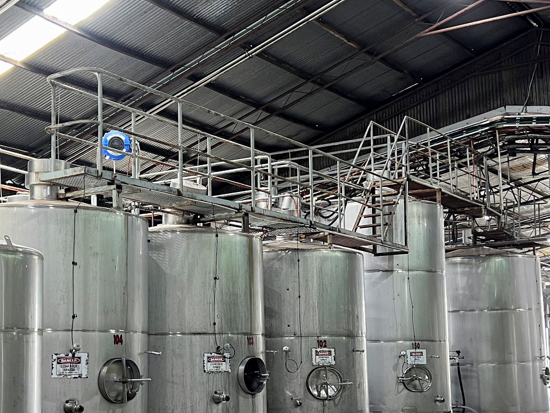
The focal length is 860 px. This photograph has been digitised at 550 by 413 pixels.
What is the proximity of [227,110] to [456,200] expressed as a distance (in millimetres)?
6946

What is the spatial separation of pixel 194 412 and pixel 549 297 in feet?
87.6

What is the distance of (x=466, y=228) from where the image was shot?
84.1 ft

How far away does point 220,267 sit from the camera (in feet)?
41.4

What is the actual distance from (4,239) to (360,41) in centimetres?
1638

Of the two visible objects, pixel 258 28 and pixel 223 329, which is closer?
pixel 223 329

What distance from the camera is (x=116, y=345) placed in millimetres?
10622

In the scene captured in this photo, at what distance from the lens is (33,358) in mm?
8439

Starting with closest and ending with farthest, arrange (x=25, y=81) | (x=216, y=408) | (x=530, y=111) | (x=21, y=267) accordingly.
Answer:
(x=21, y=267), (x=216, y=408), (x=25, y=81), (x=530, y=111)

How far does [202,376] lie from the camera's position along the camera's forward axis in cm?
1214

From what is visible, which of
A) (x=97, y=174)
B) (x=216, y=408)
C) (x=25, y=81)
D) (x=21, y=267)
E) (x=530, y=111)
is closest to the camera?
(x=21, y=267)

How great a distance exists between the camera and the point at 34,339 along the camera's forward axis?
8490 millimetres

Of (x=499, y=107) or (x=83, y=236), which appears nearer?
(x=83, y=236)

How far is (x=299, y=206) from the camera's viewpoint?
53.2 feet

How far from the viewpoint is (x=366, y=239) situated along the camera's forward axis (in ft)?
57.1

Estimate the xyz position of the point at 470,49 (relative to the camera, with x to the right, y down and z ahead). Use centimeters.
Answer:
(579, -466, 2686)

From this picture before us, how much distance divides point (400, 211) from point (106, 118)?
812cm

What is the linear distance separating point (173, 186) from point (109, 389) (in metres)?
3.04

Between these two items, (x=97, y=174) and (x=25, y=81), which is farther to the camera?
(x=25, y=81)

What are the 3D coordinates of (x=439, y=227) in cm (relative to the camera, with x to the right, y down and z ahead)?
(359, 49, 1946)

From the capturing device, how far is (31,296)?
8523 millimetres

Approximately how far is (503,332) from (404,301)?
691 centimetres

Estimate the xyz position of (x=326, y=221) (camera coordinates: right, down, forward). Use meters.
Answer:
(0.97, 0.31, 16.85)
